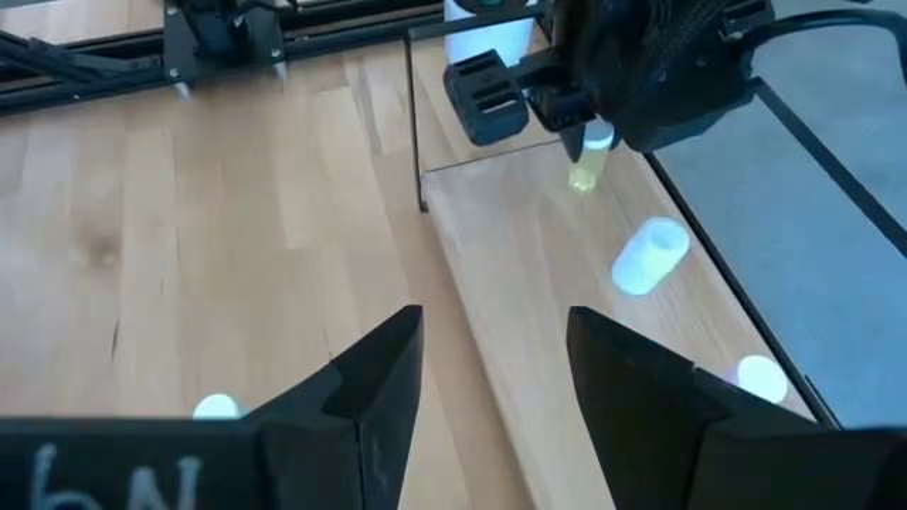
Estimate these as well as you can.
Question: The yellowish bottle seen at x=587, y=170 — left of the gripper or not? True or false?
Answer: false

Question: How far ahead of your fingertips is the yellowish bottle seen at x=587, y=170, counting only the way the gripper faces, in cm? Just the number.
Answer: 26.5

